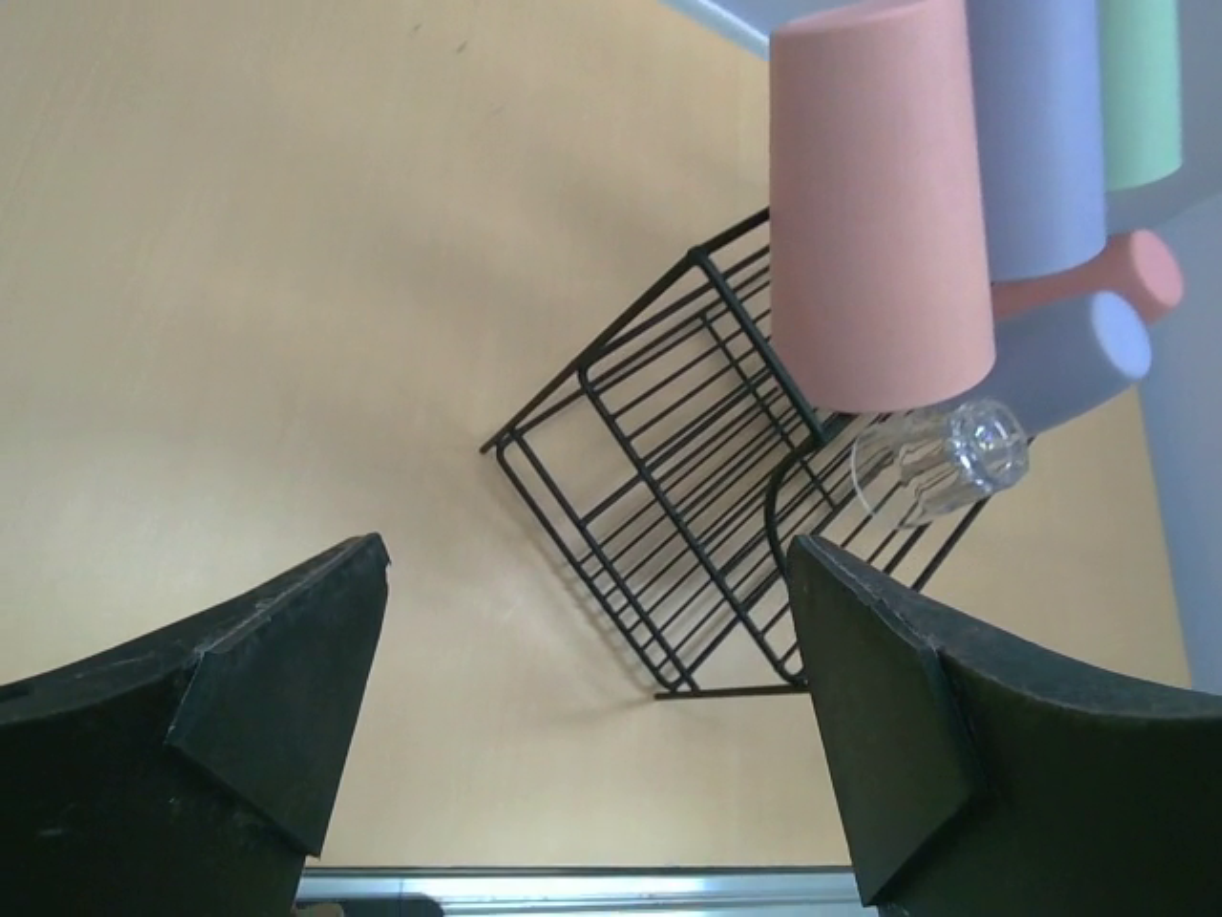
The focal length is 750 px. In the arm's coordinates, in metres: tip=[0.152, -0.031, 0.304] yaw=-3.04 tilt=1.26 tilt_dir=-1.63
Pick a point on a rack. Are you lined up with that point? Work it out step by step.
Rack: pixel (715, 467)
Going straight down, the gripper lands at: (354, 662)
Error right in the image ≈ 0.235 m
Error up in the image ≈ 0.147 m
Image right, in the arm's axes = (cos(yaw), sin(yaw)) = (cos(-3.04), sin(-3.04)) = (-0.995, -0.101)
Image up, in the arm's axes = (-sin(yaw), cos(yaw)) = (0.101, -0.995)
Move = error right × image right + error up × image up = 0.235 × (-0.995, -0.101) + 0.147 × (0.101, -0.995) = (-0.219, -0.170) m
Target = tip + move = (0.152, -0.031) + (-0.219, -0.170) = (-0.067, -0.201) m
Length of the move = √((-0.219)² + (-0.170)²) = 0.277 m
Lined up (within 0.02 m)? 0.277 ≥ 0.02, so no
